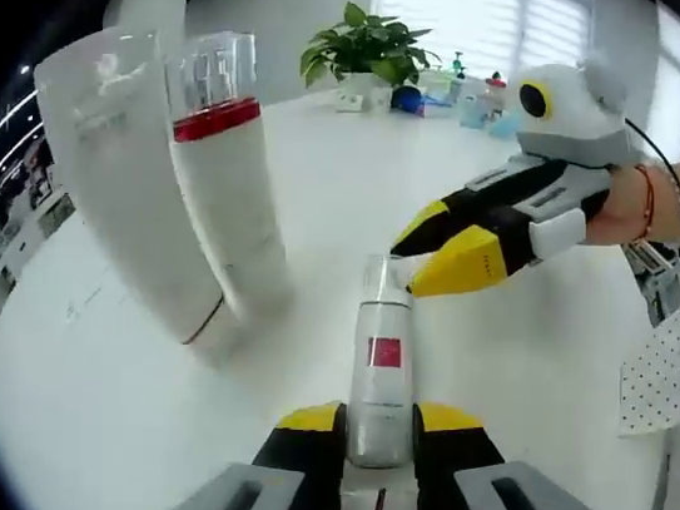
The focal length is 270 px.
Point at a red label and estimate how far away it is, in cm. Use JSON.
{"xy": [383, 348], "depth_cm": 11.4}
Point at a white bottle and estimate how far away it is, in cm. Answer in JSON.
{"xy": [381, 401], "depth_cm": 9.6}
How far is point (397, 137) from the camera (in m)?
0.450
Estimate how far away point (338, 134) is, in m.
0.450
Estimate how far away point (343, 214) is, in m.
0.245
